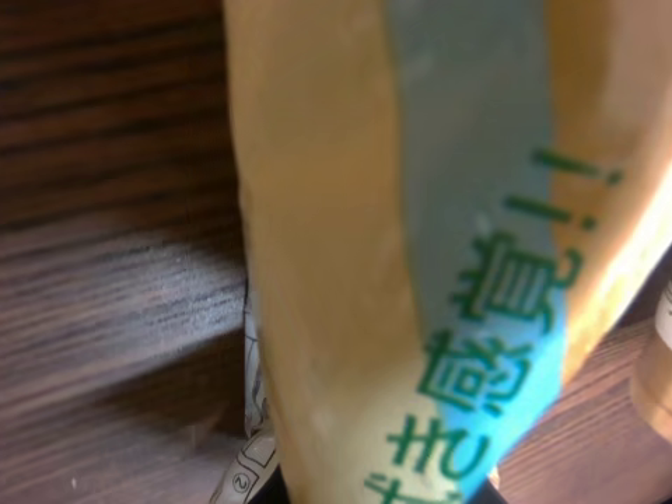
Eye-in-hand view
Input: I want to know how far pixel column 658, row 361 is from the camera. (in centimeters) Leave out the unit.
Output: 11.5
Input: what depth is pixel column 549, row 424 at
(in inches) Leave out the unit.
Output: 7.1
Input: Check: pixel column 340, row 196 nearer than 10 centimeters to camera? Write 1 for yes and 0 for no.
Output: 1
